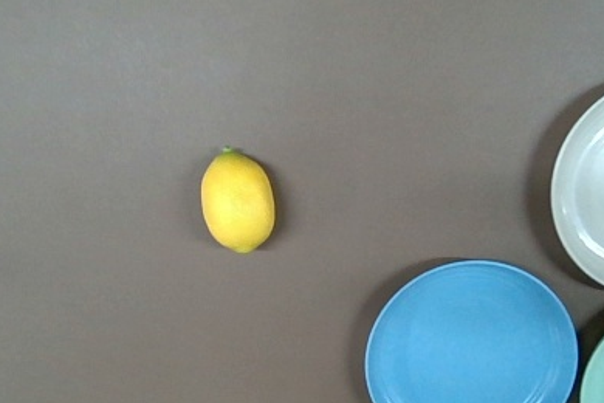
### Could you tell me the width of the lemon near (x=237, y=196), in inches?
2.4 inches

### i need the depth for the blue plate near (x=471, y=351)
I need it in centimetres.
57.8 centimetres

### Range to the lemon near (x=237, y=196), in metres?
0.505 metres

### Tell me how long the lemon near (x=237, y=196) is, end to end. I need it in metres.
0.086 metres

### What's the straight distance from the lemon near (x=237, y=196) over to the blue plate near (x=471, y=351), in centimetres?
27.1 centimetres

